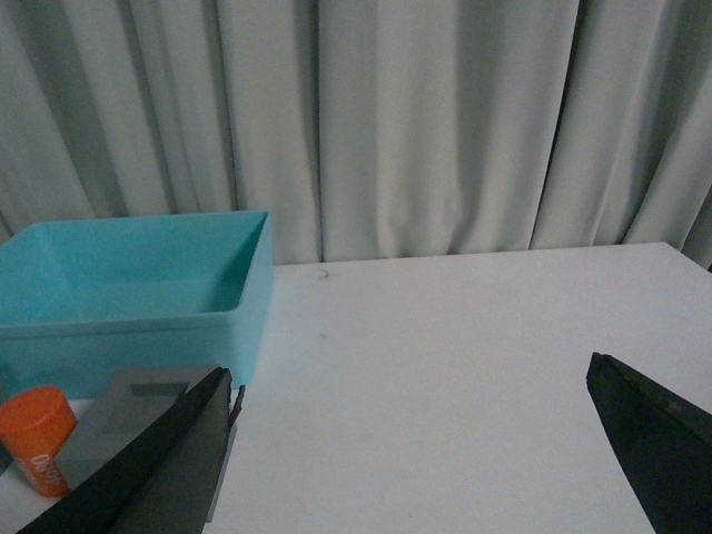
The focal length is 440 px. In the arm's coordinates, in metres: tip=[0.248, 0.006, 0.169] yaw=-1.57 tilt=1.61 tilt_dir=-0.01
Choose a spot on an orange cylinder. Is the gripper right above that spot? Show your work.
Orange cylinder: pixel (38, 419)
Where the gripper would land: below the picture
Offset right in the picture ≈ -0.251 m
Offset up in the picture ≈ 0.160 m
Picture right, in the arm's axes = (cos(yaw), sin(yaw)) = (cos(-1.57), sin(-1.57)) = (0.001, -1.000)
Picture up, in the arm's axes = (-sin(yaw), cos(yaw)) = (1.000, 0.001)
Move = offset right × picture right + offset up × picture up = -0.251 × (0.001, -1.000) + 0.160 × (1.000, 0.001) = (0.160, 0.251) m
New position = tip + move = (0.248, 0.006) + (0.160, 0.251) = (0.408, 0.257) m
Distance to move = √(0.160² + 0.251²) = 0.298 m
Lined up (within 0.02 m)? 0.298 ≥ 0.02, so no
